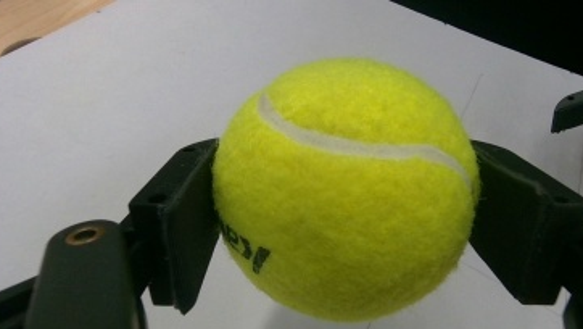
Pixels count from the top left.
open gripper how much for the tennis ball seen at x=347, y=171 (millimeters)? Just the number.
65

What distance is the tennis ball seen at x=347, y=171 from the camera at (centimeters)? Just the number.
7.2

